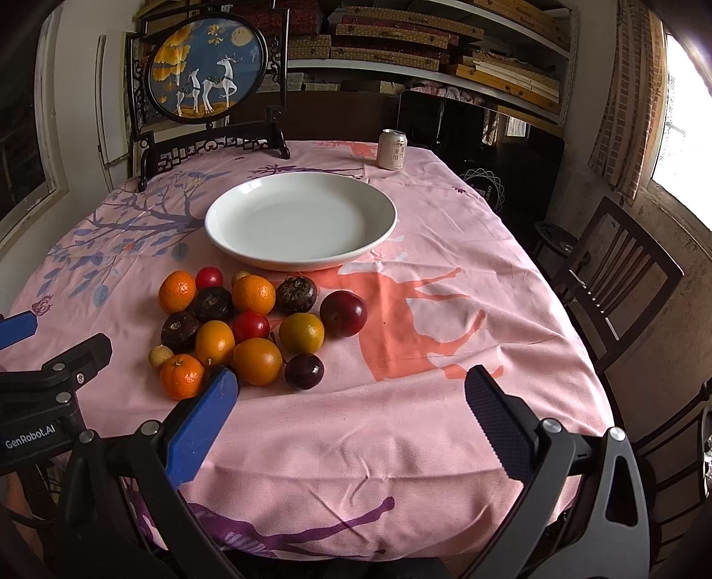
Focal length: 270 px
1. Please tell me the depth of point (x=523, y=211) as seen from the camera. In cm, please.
127.2 cm
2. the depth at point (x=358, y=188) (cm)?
41.7 cm
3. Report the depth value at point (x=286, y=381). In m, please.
0.199 m
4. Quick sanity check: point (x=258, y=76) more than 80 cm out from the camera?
No
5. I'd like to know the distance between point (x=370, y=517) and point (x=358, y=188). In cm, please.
42.1 cm
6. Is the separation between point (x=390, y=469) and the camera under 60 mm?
No
